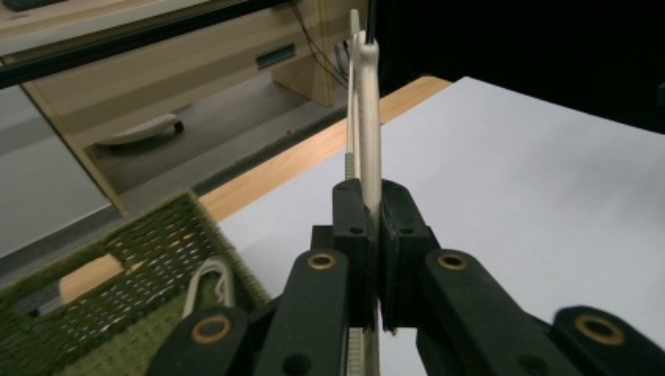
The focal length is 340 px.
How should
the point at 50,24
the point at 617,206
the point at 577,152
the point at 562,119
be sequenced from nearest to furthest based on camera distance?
the point at 617,206, the point at 577,152, the point at 562,119, the point at 50,24

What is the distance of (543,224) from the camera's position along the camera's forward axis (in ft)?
1.383

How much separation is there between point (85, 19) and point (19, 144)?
1.506ft

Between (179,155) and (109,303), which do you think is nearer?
(109,303)

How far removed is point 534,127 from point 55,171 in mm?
1463

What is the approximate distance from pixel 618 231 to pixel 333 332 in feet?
1.601

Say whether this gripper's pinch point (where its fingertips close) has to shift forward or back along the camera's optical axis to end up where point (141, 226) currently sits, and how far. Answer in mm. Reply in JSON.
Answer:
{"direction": "forward", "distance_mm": 219}

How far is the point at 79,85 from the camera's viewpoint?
45.89 inches

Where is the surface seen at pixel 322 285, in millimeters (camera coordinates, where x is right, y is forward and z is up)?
(-2, 65, -19)

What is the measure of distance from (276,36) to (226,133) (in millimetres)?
578

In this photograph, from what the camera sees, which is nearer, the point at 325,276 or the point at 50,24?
the point at 325,276

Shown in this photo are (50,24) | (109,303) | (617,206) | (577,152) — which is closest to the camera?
(109,303)

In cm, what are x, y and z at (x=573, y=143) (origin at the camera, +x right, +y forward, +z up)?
(37.8, 53.1, 7.1)

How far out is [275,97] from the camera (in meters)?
2.075

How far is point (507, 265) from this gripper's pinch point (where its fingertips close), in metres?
0.338

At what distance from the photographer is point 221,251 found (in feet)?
1.166

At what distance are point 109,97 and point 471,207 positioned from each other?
52.24 inches

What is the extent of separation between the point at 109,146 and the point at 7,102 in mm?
841

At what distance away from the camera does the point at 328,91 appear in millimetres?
1898

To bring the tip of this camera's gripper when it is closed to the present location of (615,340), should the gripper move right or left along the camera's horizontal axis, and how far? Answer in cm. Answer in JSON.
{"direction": "right", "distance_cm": 3.6}

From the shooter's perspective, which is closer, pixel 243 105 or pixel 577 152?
pixel 577 152

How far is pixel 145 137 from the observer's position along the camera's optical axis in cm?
174.6

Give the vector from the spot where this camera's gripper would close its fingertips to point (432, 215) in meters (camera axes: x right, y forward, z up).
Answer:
(0.122, 0.337, -0.029)

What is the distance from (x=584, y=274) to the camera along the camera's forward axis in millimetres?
365

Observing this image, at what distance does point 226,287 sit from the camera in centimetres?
36.8

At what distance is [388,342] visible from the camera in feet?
1.086

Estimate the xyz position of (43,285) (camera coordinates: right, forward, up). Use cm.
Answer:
(-25.3, 29.5, -8.6)
